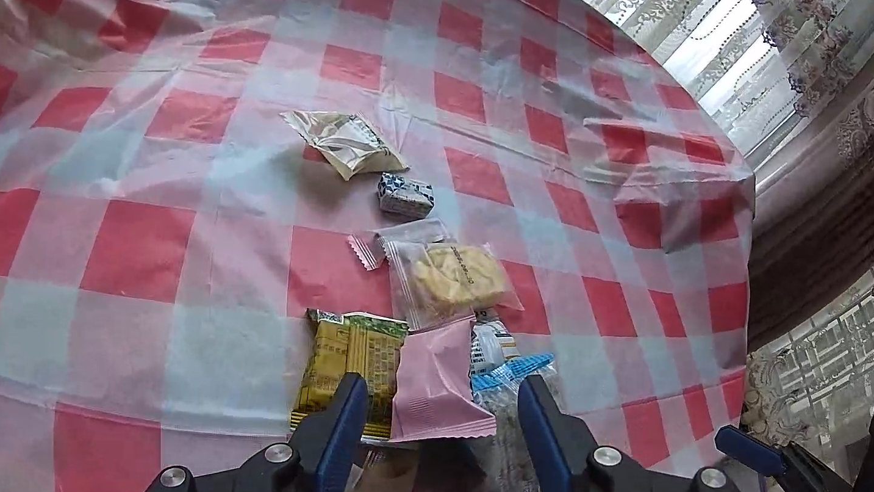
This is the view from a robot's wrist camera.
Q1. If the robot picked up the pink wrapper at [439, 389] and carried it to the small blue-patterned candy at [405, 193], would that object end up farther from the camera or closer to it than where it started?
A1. farther

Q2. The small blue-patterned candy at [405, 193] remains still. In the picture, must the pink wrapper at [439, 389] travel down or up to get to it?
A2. up

